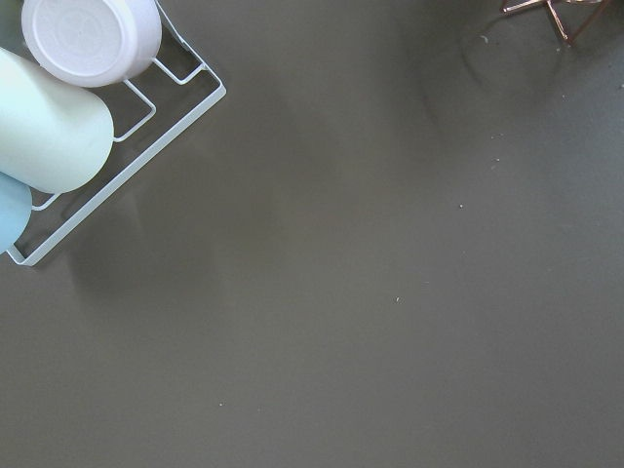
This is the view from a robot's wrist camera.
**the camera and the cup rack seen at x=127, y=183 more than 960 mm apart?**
no

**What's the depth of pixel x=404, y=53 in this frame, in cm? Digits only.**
39.0

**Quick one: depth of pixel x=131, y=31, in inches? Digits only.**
9.9

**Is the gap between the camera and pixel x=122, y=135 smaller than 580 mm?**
yes

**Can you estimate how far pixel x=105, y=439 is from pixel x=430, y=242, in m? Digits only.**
0.306

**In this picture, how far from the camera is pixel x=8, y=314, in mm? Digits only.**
384

